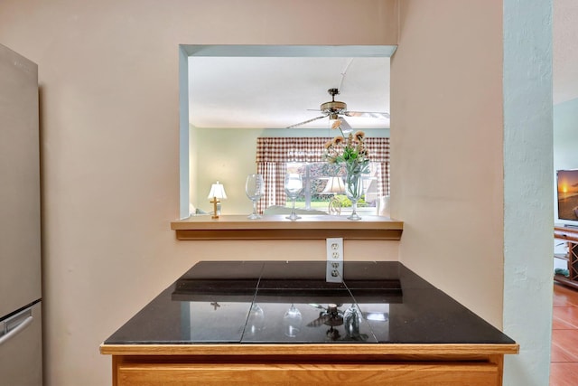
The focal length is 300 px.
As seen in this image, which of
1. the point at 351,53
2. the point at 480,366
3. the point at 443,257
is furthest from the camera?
the point at 351,53

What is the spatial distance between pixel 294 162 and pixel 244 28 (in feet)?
14.4

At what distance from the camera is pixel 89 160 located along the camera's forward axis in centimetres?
129

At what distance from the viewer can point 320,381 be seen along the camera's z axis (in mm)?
599

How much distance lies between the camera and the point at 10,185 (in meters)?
1.09

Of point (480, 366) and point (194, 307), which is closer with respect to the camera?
point (480, 366)

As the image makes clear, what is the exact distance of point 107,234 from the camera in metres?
1.30

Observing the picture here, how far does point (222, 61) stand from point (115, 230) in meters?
1.79

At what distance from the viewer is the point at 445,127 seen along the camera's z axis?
2.96ft

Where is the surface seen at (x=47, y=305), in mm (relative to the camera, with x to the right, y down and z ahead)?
(-1067, 495, 1307)

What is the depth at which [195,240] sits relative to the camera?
1310mm

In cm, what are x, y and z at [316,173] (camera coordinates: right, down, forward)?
(14, -10, 147)

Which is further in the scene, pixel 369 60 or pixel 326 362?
pixel 369 60

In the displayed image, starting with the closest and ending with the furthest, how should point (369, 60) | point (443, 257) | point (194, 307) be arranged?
point (194, 307) < point (443, 257) < point (369, 60)

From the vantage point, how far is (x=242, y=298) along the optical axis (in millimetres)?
838

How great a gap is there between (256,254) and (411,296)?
686mm

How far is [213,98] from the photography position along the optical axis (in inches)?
142

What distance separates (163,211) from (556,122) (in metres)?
4.66

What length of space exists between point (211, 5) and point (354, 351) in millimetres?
1420

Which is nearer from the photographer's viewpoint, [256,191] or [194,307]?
[194,307]

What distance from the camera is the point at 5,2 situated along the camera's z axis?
4.26ft

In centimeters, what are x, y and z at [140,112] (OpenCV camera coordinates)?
(-65, -35, 129)

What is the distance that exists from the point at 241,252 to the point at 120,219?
0.55m
